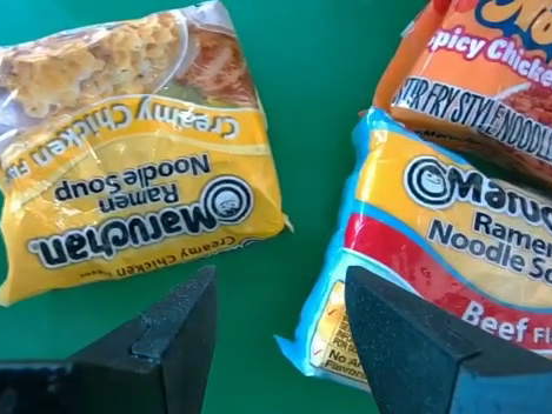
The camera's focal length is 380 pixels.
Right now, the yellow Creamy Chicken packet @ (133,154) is 92 millimeters from the gripper tips.
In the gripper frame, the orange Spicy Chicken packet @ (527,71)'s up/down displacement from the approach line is 58 millimeters up.
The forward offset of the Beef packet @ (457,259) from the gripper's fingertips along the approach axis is 34 millimeters.
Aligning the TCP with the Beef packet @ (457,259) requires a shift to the right.
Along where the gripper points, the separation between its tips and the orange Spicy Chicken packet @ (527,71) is 67 millimeters.
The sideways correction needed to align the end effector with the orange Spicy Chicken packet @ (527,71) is 103 millimeters to the right.
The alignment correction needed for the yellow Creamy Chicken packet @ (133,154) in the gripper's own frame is 59 millimeters to the left and 24 millimeters up.
